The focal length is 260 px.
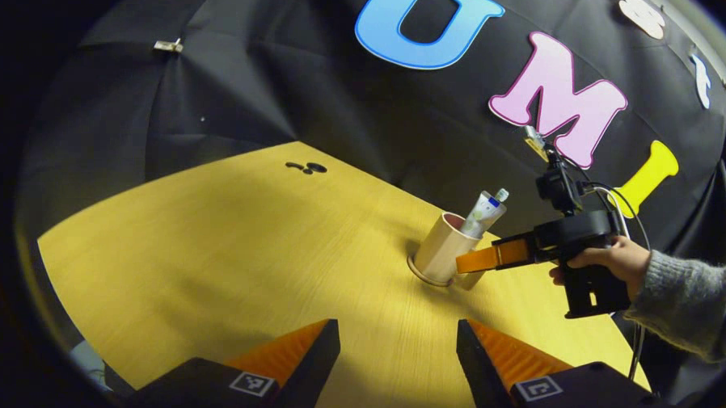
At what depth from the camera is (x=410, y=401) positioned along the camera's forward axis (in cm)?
17.8

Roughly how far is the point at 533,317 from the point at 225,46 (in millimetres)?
1036

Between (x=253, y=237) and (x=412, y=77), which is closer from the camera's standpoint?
(x=253, y=237)

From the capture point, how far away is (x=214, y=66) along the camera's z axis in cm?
52.0

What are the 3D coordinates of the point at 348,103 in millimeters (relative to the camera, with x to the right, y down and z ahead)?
(-46, -293, 619)

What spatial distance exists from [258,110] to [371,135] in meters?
0.330

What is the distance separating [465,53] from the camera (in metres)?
0.473

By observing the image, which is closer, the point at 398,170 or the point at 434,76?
the point at 434,76

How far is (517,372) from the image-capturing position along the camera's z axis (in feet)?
0.239

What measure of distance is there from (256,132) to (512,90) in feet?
2.243

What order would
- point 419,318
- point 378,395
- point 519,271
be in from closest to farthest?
point 378,395, point 419,318, point 519,271

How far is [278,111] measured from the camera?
65.1cm

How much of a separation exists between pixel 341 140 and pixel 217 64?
0.454m

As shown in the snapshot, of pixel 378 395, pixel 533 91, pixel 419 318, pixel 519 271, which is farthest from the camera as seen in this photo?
pixel 519 271

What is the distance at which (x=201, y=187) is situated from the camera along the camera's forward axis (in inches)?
14.37

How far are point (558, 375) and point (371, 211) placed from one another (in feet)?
1.592

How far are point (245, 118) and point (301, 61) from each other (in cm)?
23.1

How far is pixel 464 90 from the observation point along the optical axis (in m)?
0.521

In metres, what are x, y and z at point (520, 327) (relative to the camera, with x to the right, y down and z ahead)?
(0.263, 0.246, 0.338)

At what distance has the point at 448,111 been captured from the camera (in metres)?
0.561

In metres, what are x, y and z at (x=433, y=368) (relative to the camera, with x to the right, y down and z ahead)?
(0.071, 0.209, 0.225)

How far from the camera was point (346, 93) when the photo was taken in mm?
603
